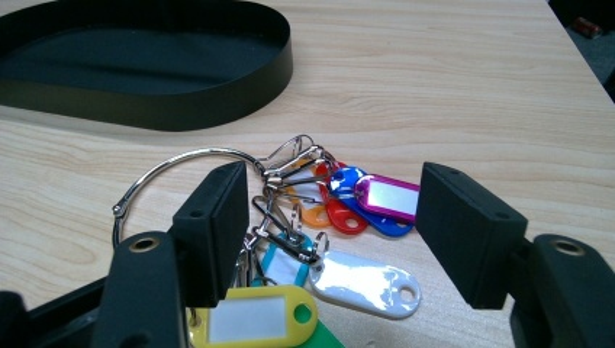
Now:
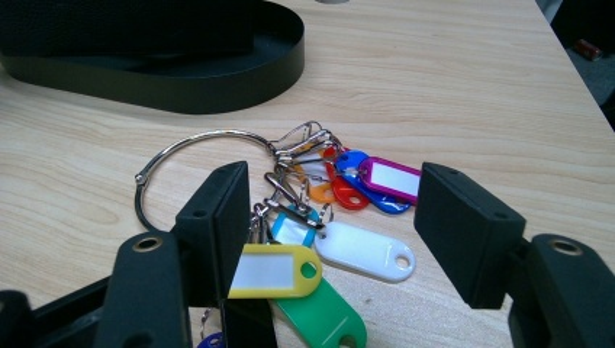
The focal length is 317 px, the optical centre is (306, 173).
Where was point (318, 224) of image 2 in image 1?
[311, 258]
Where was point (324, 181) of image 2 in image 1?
[317, 204]
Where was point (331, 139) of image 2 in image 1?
[323, 157]
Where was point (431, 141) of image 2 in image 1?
[432, 149]
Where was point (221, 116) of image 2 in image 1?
[205, 132]
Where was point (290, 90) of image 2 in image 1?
[279, 98]
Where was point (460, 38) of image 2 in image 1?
[457, 30]
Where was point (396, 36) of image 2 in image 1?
[390, 32]
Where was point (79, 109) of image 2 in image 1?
[54, 131]
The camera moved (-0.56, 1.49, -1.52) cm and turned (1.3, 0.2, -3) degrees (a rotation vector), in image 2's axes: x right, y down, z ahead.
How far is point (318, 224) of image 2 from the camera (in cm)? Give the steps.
Same point in image 1: (311, 258)
Lens distortion: small
With the camera's turn undone = (311, 258) rotated by (-1.3, -0.2, 3) degrees = (305, 266)
Parallax in y = 266 − 224 = 42 px
Pixels from centre = 266 − 173 = 93 px
Depth = (focal length × move down − pixels from centre × move ahead) / parallax = (317 × 1.49 − 93 × (-1.52)) / 42 = (472.33 − (-141.36)) / 42 = 613.69 / 42 = 14.6 cm
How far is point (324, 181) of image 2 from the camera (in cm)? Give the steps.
Same point in image 1: (317, 204)
Lens distortion: small
With the camera's turn undone = (317, 204) rotated by (-1.3, -0.2, 3) degrees = (314, 212)
Parallax in y = 212 − 181 = 31 px
Pixels from centre = 212 − 173 = 39 px
Depth = (focal length × move down − pixels from centre × move ahead) / parallax = (317 × 1.49 − 39 × (-1.52)) / 31 = (472.33 − (-59.28)) / 31 = 531.61 / 31 = 17.1 cm
